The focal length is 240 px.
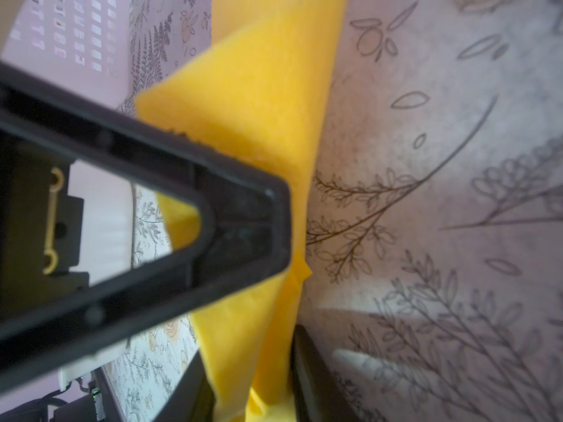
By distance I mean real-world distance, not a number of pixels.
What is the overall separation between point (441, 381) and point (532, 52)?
0.076 metres

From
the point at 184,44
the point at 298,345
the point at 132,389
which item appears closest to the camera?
the point at 298,345

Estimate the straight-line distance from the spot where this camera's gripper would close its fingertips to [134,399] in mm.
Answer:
288

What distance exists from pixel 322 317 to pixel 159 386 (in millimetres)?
209

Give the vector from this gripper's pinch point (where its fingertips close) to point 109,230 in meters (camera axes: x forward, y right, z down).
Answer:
(0.127, -0.163, -0.030)

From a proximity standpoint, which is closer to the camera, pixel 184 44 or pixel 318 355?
pixel 318 355

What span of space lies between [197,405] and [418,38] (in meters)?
0.109

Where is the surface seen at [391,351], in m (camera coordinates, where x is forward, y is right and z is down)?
(0.077, 0.033, 0.040)

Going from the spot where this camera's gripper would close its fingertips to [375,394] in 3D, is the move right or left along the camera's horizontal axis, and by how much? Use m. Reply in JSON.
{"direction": "right", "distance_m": 0.041}

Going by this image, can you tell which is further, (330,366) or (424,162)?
(330,366)

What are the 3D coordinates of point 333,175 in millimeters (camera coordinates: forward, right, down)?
(87, 18, -12)

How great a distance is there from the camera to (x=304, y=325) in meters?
0.098

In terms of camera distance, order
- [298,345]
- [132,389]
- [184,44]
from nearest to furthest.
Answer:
[298,345], [184,44], [132,389]

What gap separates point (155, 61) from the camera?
0.640 ft

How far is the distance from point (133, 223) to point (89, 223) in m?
0.045

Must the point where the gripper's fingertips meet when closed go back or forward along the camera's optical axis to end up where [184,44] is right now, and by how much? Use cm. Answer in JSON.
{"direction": "forward", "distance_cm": 6.4}

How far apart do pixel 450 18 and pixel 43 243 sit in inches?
4.55

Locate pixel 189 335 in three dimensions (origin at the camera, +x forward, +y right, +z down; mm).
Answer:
(167, -67, 84)

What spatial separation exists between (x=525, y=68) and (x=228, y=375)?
9.9 centimetres

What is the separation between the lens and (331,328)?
0.294 feet

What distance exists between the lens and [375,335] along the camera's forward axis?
0.262ft

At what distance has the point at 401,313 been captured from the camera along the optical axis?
7.5cm

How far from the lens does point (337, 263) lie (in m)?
0.087

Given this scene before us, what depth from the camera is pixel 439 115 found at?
0.066 m

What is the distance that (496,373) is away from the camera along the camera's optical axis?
2.44 inches

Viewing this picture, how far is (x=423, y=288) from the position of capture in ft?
0.232
